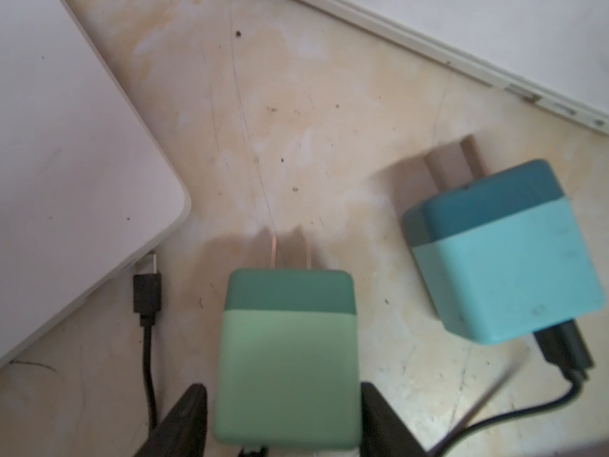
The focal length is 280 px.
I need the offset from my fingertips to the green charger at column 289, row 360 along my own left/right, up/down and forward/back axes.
Travel 0.003m right, 0.024m up and 0.006m back.
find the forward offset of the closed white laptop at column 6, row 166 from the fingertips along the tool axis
I'd say 0.047m.
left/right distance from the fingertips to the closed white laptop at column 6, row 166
0.106m left or so.
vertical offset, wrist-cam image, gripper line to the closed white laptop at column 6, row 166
Approximately 0.063m up.
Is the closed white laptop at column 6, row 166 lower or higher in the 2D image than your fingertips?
In the 2D image, the closed white laptop at column 6, row 166 appears higher than the fingertips.
